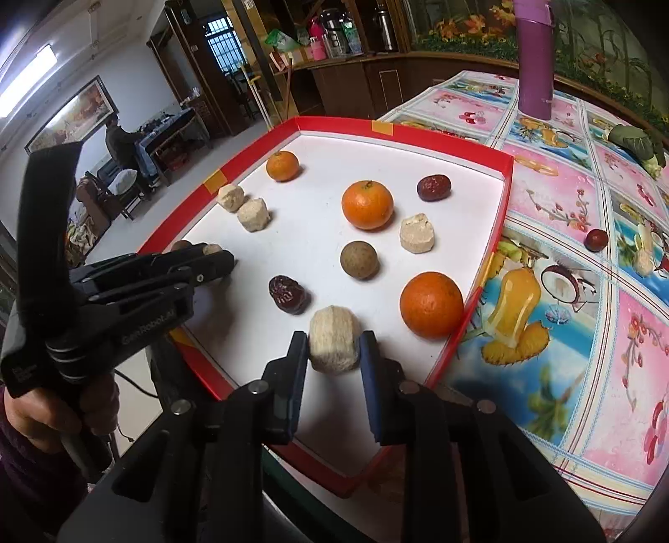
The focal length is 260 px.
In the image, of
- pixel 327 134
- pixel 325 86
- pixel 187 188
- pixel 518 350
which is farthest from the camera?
pixel 187 188

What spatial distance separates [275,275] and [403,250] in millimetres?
88

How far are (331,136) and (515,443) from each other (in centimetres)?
32.2

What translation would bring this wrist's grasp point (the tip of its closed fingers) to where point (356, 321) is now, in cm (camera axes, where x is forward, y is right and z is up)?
(0.1, 1.2, 1.3)

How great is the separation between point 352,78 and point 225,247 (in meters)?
1.48

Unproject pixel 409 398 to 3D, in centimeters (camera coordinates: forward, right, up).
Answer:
(7.0, 2.4, -3.8)

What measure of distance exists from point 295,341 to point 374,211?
0.318 feet

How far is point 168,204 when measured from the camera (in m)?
2.39

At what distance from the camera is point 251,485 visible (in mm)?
40

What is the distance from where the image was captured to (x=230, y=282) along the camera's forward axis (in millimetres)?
183

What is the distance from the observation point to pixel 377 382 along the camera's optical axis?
80 mm

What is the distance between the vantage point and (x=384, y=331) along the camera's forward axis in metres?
0.14

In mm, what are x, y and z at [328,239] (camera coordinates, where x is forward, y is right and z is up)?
(184, -2, 26)

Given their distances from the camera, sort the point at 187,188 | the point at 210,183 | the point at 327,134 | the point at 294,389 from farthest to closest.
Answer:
the point at 187,188, the point at 327,134, the point at 210,183, the point at 294,389

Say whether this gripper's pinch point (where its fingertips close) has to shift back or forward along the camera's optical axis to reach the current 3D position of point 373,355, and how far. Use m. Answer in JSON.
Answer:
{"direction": "back", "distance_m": 0.034}

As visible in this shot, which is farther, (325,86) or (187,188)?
(187,188)

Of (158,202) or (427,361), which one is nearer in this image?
(427,361)

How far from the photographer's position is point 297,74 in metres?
1.51

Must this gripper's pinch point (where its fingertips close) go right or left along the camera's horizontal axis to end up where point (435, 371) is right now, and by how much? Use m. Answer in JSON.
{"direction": "right", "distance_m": 0.046}

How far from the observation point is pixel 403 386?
75mm

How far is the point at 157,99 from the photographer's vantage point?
2994 millimetres

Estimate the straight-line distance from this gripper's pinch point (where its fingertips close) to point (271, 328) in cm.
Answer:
4.4

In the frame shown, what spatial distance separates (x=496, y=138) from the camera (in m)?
0.23

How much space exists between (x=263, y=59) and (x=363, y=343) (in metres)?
2.30

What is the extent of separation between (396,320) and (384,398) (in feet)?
0.23

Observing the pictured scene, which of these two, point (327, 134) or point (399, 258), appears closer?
point (399, 258)

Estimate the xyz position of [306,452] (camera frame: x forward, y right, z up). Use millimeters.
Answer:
(106, -12, -88)
